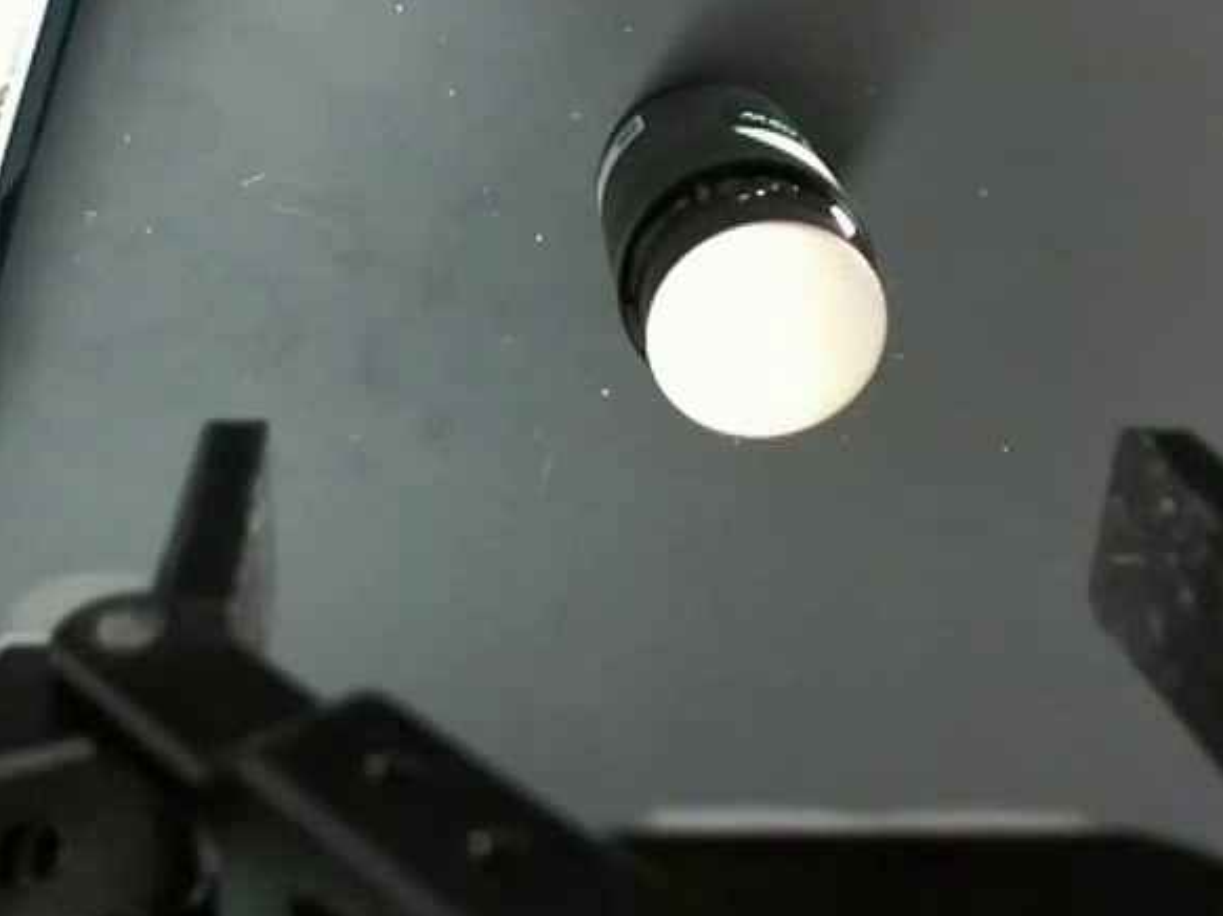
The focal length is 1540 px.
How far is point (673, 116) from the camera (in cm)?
42.8
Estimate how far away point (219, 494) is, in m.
0.136
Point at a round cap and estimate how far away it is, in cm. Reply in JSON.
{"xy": [768, 307], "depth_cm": 35.6}
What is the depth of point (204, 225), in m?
0.482
